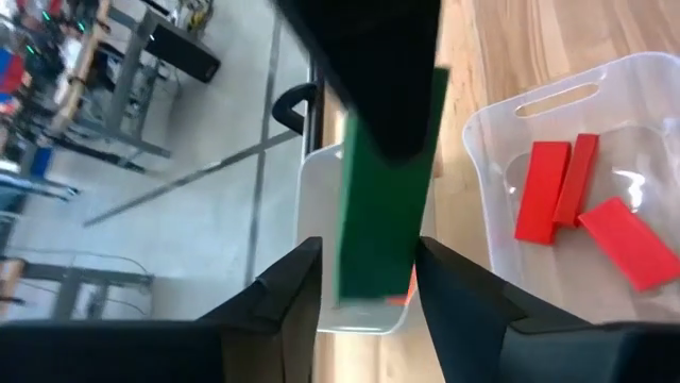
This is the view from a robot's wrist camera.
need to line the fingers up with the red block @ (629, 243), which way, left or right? The red block @ (629, 243)? right.
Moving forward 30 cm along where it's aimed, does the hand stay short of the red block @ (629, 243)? No
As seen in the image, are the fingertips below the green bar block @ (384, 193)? Yes.
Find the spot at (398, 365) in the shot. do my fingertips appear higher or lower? In the shot, the fingertips appear higher than the spot at (398, 365).
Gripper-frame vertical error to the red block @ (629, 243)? Go 5.7 cm down.
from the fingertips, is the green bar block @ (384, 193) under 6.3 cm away Yes
